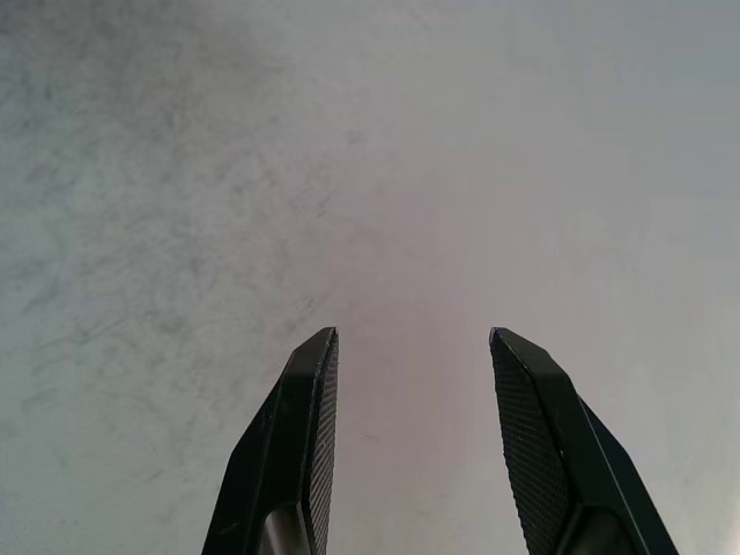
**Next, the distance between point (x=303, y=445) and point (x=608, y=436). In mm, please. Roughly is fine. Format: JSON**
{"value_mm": 48}

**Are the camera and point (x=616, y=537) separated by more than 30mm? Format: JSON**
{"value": true}

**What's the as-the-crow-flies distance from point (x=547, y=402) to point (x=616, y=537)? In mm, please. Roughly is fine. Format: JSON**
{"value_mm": 20}

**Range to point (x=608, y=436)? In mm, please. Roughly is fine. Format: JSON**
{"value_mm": 71}

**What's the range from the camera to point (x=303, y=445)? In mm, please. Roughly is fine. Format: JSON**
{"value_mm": 69}

